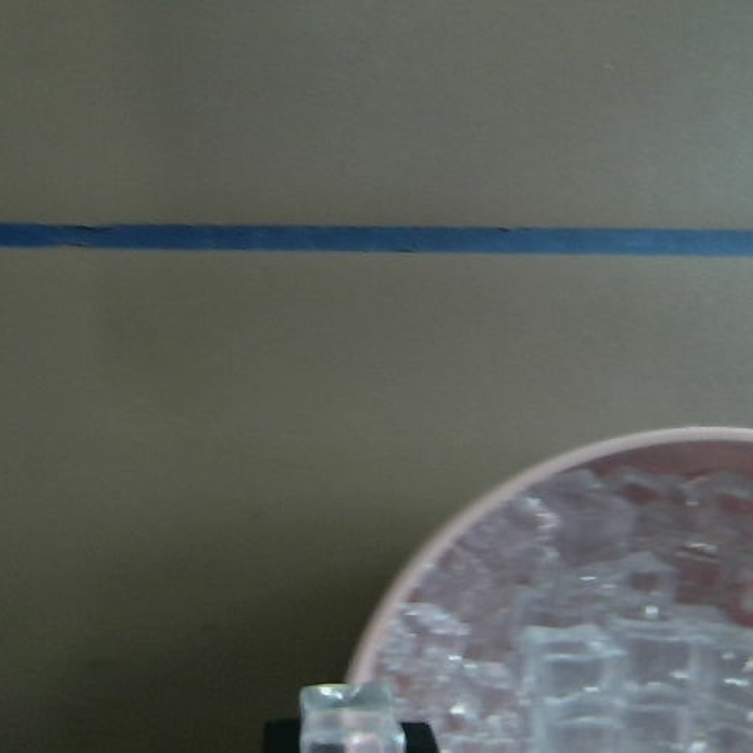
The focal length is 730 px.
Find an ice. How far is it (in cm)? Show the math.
Position in the image: (344, 717)
Opposite edges: (301, 717), (396, 717)
Size in pixels = 396 - 301 = 95 px
Actual size ≈ 1.9 cm
Distance = focal length × actual size / size in pixels = 730 × 1.9 / 95 = 14.6 cm
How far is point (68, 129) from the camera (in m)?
0.291
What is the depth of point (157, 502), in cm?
28.9
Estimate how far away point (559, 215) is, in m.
0.280
